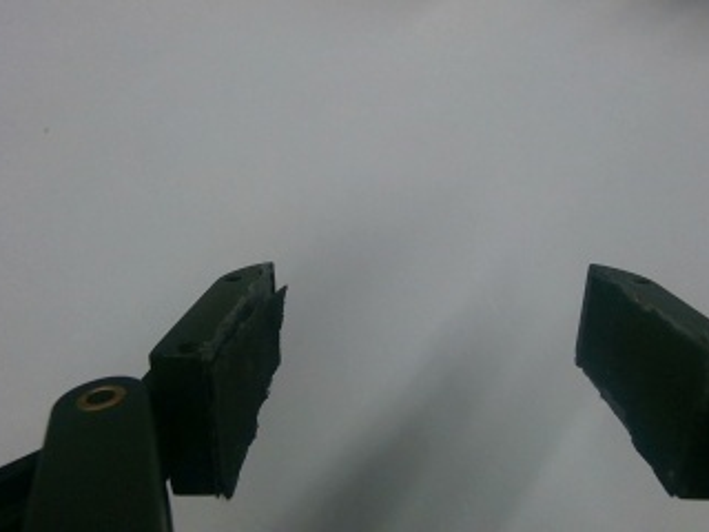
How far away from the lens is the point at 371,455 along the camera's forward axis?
143mm

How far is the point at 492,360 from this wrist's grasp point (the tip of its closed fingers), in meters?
0.059

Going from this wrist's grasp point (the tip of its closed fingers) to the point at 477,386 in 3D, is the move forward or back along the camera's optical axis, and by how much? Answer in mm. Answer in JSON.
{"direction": "forward", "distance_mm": 41}

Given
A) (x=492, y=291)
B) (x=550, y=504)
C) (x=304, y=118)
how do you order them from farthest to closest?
(x=304, y=118) > (x=492, y=291) > (x=550, y=504)

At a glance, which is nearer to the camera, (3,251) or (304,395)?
(304,395)

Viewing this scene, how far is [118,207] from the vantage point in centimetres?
19.0

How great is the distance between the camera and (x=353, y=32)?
247mm

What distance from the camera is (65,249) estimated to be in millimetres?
180

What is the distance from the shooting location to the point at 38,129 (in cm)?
21.0

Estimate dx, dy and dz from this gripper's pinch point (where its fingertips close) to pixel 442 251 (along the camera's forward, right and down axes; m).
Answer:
(0.067, 0.016, -0.013)

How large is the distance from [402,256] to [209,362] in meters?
0.117

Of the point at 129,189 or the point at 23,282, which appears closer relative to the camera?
the point at 23,282

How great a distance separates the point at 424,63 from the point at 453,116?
0.125 ft

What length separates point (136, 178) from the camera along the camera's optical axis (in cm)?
19.7

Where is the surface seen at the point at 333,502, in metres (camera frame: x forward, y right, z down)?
(0.137, -0.006, 0.067)

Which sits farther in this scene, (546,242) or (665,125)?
(665,125)

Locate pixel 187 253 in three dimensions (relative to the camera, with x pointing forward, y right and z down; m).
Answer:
(0.179, -0.060, -0.004)

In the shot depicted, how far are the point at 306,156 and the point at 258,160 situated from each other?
20 millimetres

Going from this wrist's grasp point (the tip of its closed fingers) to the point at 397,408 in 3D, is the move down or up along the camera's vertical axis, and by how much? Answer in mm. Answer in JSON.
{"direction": "down", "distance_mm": 37}

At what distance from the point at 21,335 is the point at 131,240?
0.046 meters

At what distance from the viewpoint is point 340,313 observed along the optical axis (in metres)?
0.167

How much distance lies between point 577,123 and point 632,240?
65 millimetres

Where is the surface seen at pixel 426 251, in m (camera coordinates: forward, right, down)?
(0.180, 0.027, -0.005)

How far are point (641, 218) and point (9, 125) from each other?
0.872 ft

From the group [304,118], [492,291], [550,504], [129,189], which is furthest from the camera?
[304,118]

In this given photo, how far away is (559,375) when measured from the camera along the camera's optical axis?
155 millimetres

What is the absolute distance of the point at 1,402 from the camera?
15.2cm
